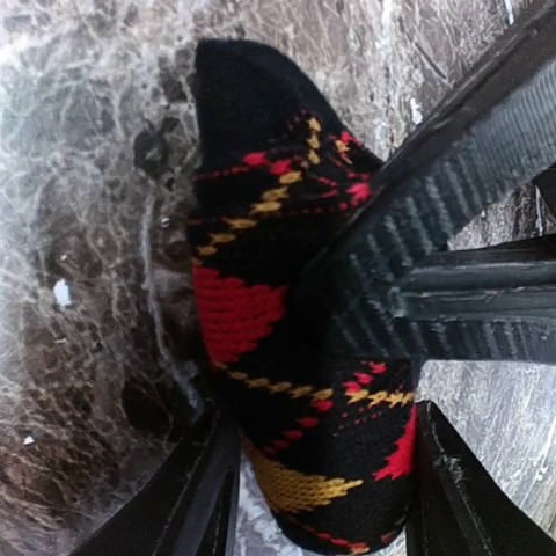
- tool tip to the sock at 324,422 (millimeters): 18
